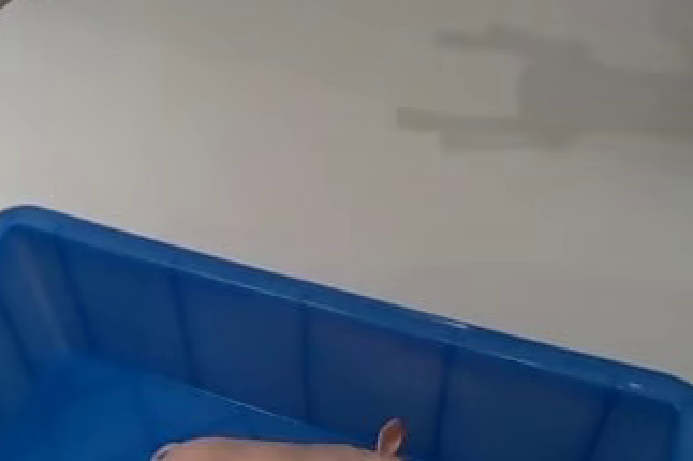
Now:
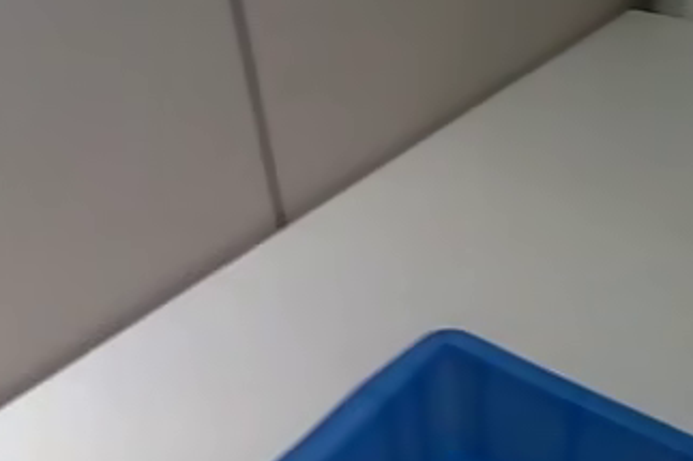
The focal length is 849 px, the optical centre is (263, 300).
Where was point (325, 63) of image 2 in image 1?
out of view
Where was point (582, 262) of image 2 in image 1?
[193, 115]
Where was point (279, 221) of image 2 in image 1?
out of view
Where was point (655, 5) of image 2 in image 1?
out of view
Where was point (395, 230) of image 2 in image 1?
out of view
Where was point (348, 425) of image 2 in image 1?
out of view
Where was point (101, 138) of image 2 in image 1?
out of view
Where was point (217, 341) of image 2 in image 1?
out of view
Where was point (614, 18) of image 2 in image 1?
out of view
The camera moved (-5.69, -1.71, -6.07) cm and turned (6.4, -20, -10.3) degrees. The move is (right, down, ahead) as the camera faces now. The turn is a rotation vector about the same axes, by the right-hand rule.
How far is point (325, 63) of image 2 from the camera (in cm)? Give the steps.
Same point in image 1: out of view, so can't triangulate
Depth by eye ≈ 56.2 cm
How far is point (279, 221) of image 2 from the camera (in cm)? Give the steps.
Same point in image 1: out of view, so can't triangulate
Depth by eye ≈ 59.6 cm
